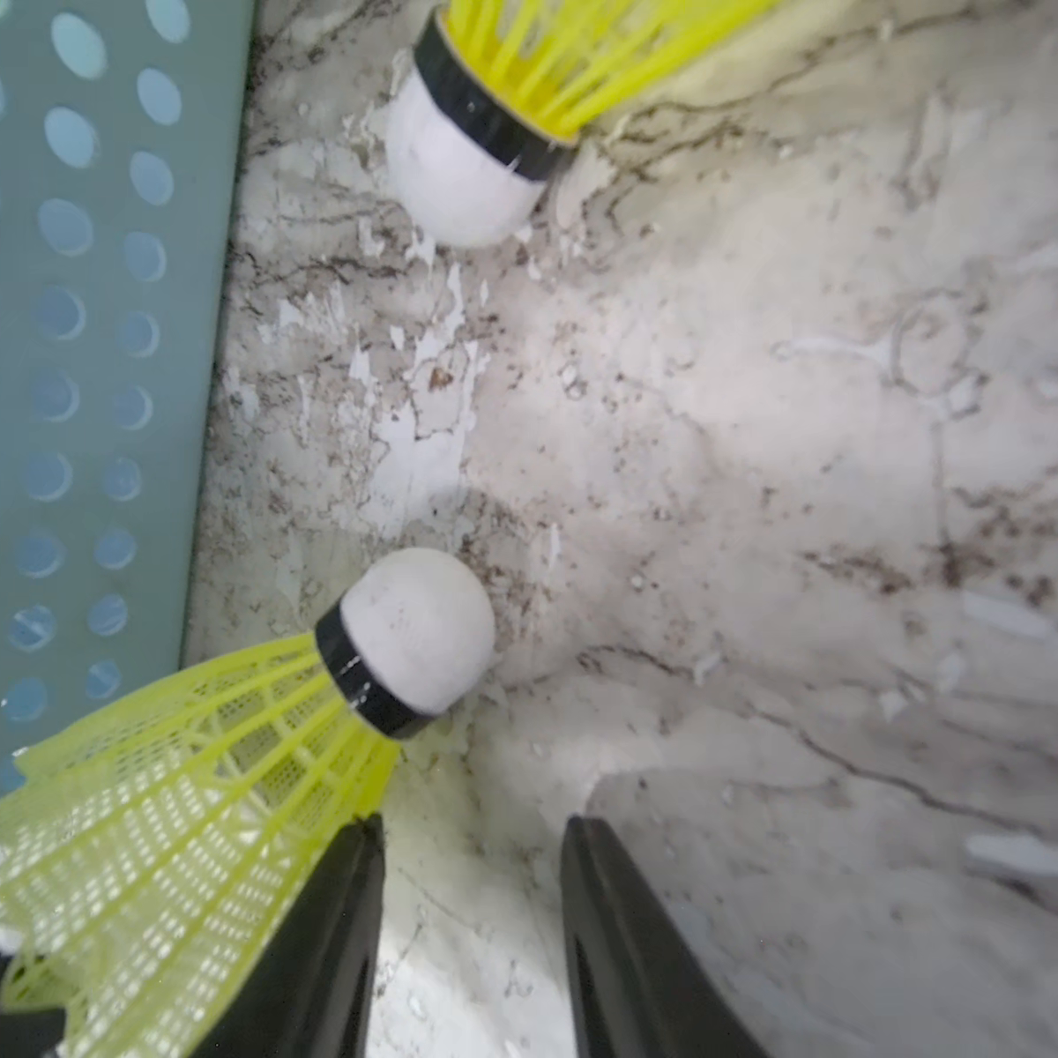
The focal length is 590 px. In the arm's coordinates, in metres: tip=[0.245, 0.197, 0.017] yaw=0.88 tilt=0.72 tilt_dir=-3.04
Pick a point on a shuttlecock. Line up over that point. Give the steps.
Shuttlecock: at (525, 68)
Where the gripper would land: (502, 826)
Error right in the image ≈ 0.016 m
Error up in the image ≈ 0.108 m
Image right, in the arm's axes = (cos(yaw), sin(yaw)) = (cos(0.88), sin(0.88)) = (0.637, 0.771)
Image up, in the arm's axes = (-sin(yaw), cos(yaw)) = (-0.771, 0.637)
Move = error right × image right + error up × image up = 0.016 × (0.637, 0.771) + 0.108 × (-0.771, 0.637) = (-0.073, 0.081) m
Goal = tip + move = (0.245, 0.197) + (-0.073, 0.081) = (0.172, 0.278) m
Length of the move = √((-0.073)² + 0.081²) = 0.109 m
Lined up before the move (within 0.02 m)? 0.109 ≥ 0.02, so no
